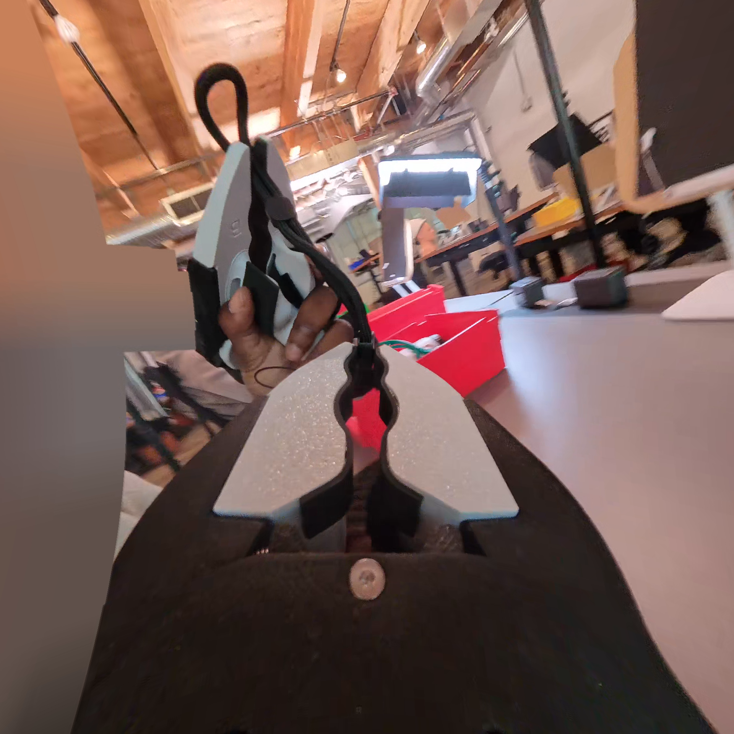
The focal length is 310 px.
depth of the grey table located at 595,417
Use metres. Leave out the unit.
0.334

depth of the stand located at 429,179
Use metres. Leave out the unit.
0.834

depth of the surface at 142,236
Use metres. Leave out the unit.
4.027

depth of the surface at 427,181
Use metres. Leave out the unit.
0.835

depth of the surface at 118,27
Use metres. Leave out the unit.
2.414

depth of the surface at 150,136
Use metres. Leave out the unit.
3.648

